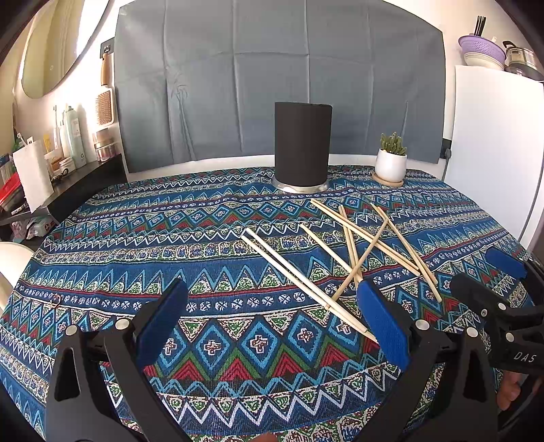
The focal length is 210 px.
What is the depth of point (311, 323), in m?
0.160
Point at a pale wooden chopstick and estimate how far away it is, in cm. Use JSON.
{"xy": [314, 237], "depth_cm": 26.0}
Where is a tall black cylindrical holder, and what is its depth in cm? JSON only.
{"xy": [303, 124], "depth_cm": 32.2}
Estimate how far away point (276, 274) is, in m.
0.210
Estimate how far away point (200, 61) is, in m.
0.423
